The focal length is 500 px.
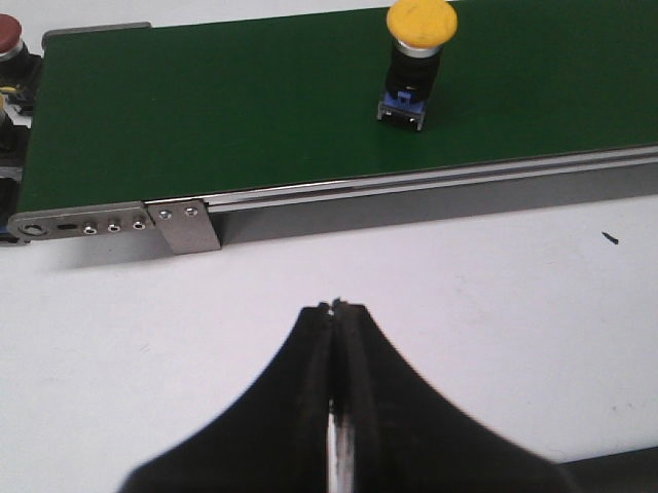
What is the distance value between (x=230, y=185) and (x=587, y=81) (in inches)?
9.99

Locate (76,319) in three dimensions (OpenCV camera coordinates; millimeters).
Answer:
(-170, 65, 342)

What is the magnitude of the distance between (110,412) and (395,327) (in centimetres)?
18.8

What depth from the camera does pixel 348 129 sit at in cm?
33.2

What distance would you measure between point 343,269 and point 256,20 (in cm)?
19.8

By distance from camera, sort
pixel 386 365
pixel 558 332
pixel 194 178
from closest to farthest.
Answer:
pixel 386 365
pixel 194 178
pixel 558 332

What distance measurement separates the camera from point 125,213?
0.996ft

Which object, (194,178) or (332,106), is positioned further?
(332,106)

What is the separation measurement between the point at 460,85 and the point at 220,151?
0.170 metres

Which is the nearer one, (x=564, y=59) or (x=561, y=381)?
(x=561, y=381)

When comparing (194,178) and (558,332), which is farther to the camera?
(558,332)

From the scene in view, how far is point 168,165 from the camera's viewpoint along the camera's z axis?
318mm

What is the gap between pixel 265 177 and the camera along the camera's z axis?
0.314 m

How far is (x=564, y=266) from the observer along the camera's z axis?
1.193ft

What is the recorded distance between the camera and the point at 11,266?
359 millimetres

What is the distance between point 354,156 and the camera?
0.322 m

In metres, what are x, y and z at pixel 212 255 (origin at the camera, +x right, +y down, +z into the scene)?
(-0.085, 0.023, 0.365)

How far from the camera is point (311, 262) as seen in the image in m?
0.364

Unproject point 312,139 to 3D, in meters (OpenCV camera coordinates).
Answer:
(-0.012, -0.055, 0.329)

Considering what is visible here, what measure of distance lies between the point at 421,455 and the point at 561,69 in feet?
1.180

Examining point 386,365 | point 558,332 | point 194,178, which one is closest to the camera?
point 386,365

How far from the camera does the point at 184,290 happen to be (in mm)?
353

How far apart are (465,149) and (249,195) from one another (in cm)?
14.1
